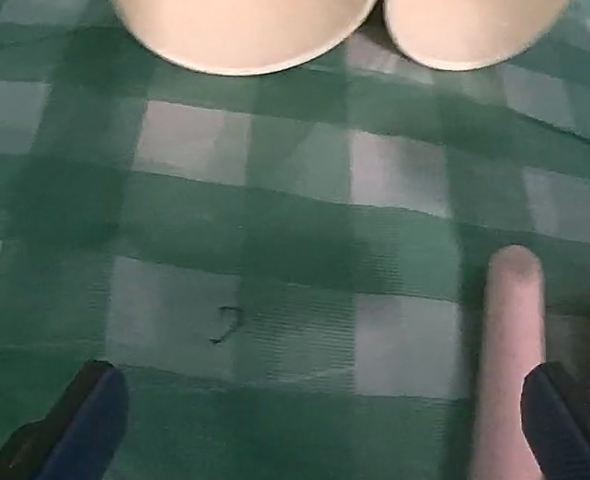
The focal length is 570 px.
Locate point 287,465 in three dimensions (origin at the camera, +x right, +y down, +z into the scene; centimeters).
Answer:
(-0.2, 6.1, 14.5)

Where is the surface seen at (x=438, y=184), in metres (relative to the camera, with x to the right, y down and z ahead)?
(0.051, -0.020, 0.197)

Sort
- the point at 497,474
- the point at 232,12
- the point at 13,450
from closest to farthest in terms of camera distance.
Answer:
the point at 13,450 < the point at 497,474 < the point at 232,12

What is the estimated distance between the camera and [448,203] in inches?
7.63

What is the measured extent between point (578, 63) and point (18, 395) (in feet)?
0.915

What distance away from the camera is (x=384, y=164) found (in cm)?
19.5

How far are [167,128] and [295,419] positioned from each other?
102mm

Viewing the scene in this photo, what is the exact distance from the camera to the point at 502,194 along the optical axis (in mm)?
201

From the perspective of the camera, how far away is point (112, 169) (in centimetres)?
17.2

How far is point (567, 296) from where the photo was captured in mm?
188

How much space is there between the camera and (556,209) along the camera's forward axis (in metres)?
0.204

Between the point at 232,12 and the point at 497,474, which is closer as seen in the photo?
the point at 497,474

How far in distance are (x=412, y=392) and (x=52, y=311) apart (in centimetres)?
10.7

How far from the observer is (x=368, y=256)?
0.585 feet

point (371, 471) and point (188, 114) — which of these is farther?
point (188, 114)

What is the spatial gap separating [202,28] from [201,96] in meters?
0.026

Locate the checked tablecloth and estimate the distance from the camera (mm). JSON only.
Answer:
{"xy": [233, 235], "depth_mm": 171}

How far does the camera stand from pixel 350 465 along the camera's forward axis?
0.149 meters
